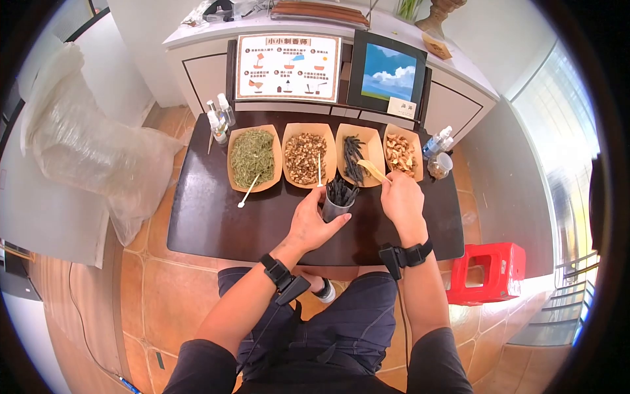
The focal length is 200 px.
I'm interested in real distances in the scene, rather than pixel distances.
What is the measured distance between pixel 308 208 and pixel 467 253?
992 millimetres

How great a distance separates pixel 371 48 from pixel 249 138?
1.409 ft

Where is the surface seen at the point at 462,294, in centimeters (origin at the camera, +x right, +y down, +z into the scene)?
(78.8, 49.0, 75.0)

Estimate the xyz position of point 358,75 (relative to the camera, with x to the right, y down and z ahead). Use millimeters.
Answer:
(131, -347, 495)

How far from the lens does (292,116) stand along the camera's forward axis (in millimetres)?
1260

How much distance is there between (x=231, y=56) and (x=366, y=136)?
44.4cm

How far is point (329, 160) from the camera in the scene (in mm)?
462

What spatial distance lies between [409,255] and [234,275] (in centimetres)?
40.1

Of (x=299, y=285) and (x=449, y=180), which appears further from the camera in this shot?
(x=449, y=180)

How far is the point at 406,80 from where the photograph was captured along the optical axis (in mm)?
496

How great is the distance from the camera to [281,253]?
1.141 ft

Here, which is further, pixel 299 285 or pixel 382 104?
pixel 382 104

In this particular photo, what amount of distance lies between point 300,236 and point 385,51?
0.558m

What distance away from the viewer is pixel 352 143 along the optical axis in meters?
0.499

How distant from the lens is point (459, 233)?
0.460 m

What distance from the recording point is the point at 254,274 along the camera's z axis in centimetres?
33.2

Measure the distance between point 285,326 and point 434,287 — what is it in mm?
346

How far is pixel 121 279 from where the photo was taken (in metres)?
0.721

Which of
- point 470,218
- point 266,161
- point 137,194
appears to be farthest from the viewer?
point 470,218

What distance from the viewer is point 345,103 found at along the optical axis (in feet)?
1.795

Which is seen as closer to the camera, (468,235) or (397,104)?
(397,104)

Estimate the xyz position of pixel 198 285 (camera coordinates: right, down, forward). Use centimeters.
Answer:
(-59.0, 45.3, 83.2)

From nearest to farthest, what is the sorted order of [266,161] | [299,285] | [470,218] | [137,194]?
1. [299,285]
2. [266,161]
3. [137,194]
4. [470,218]
